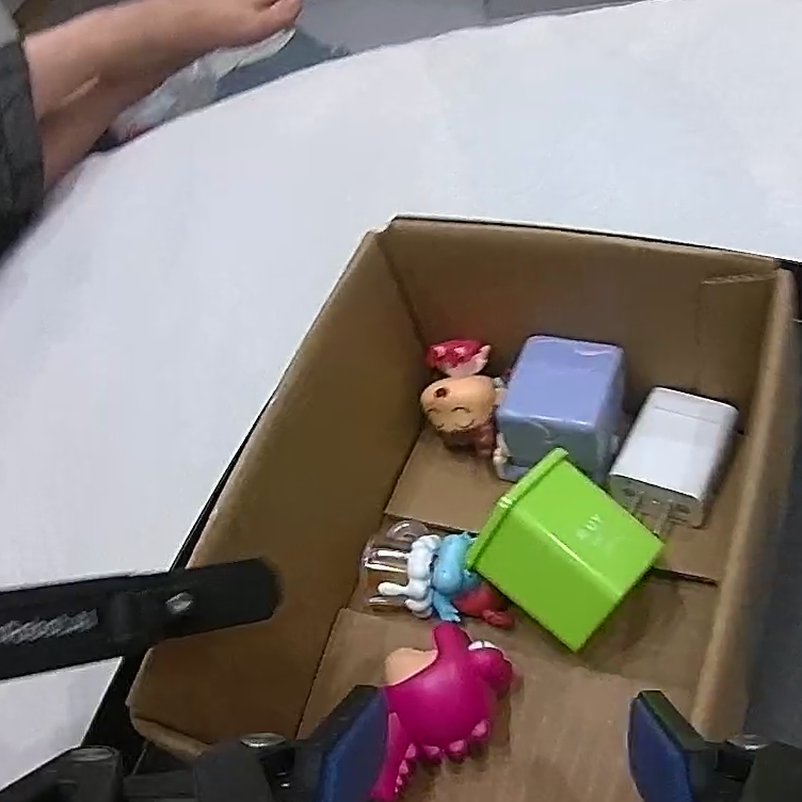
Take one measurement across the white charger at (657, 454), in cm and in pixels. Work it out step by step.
True size ≈ 3.7 cm
Endpoints: (624, 442), (718, 478)
Apparent size = √((718 − 624)² + (478 − 442)²) = 101 px
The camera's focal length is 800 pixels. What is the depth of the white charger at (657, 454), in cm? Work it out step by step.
Distance = focal length × true size ÷ apparent size = 800 × 3.7 ÷ 101 = 29.3 cm
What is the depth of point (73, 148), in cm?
57.2
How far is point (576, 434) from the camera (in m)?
0.281
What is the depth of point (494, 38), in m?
0.504
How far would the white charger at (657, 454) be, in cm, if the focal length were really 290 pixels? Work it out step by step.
Distance = focal length × true size ÷ apparent size = 290 × 3.7 ÷ 101 = 10.6 cm
